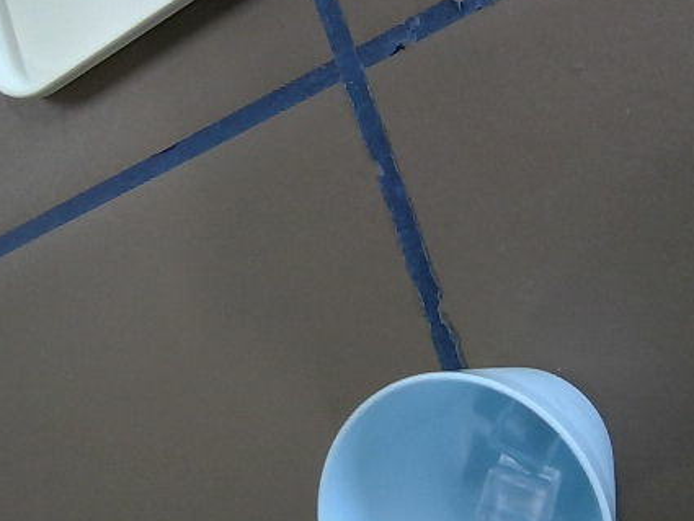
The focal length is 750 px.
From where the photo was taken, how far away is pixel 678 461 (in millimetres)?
243

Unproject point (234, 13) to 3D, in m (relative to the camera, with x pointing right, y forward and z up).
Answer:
(-0.048, 0.318, 0.105)

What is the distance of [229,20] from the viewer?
1.048ft

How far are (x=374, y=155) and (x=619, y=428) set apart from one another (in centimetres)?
13.1

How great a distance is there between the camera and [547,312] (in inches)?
10.30

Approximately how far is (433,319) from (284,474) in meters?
0.090

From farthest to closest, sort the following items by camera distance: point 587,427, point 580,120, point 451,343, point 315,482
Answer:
point 315,482 > point 451,343 > point 580,120 > point 587,427

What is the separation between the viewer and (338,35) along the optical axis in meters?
0.296

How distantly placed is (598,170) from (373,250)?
8.9cm

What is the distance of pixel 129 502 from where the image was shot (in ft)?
1.132

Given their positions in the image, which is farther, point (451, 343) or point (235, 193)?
point (235, 193)

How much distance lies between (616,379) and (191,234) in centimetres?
18.2

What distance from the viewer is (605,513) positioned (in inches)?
7.74

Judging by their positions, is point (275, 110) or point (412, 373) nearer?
point (412, 373)

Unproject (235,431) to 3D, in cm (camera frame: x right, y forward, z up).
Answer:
(-4.5, 32.0, -7.0)

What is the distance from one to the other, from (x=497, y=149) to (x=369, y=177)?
0.051m

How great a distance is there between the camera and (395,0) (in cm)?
28.5

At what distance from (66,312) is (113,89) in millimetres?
106

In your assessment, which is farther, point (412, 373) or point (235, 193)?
point (235, 193)

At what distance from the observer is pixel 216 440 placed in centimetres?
32.4

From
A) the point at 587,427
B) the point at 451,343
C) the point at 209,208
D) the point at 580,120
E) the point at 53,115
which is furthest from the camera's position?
the point at 53,115

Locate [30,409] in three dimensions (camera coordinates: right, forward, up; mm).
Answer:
(-149, 372, -70)

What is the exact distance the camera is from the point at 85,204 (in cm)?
35.6
